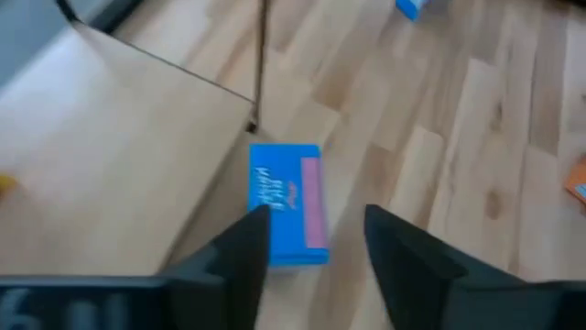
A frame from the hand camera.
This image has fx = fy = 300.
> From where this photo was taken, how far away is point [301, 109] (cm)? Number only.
33.9
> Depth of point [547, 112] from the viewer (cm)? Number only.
38.5
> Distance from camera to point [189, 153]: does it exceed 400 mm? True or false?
False
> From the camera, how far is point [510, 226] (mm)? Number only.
318
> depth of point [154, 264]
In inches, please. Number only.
8.7
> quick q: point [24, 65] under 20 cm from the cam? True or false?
False
